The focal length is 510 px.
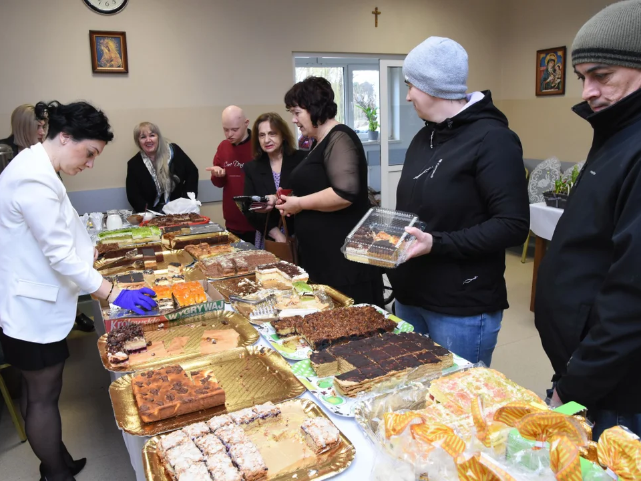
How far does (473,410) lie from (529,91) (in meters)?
6.43

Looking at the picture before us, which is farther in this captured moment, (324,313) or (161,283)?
(161,283)

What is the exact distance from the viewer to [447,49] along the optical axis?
172 centimetres

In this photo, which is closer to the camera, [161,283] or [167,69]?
[161,283]

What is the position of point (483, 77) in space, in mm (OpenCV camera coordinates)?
(2202, -2211, 6854)

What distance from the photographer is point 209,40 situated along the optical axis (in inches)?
204

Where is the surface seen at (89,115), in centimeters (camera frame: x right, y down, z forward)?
(-87, -47, 192)

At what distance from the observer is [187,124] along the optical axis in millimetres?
5241

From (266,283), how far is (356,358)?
3.09 ft

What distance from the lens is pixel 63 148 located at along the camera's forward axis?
1903 millimetres

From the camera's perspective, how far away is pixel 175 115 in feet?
17.0

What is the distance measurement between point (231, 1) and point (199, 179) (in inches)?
72.3

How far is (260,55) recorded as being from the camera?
5419 millimetres

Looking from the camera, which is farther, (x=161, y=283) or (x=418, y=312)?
(x=161, y=283)

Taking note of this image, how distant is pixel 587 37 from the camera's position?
4.10 ft

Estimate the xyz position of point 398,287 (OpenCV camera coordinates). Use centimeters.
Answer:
(31, 19, 200)

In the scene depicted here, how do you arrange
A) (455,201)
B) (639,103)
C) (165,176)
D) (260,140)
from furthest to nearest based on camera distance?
1. (165,176)
2. (260,140)
3. (455,201)
4. (639,103)

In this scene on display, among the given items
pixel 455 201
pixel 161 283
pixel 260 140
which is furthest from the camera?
pixel 260 140

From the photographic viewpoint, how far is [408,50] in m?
6.28

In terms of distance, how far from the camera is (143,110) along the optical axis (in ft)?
16.5

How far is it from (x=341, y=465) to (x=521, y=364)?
2.70 meters

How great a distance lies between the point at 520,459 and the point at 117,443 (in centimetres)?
250

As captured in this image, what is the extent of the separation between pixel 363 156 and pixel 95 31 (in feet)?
11.3
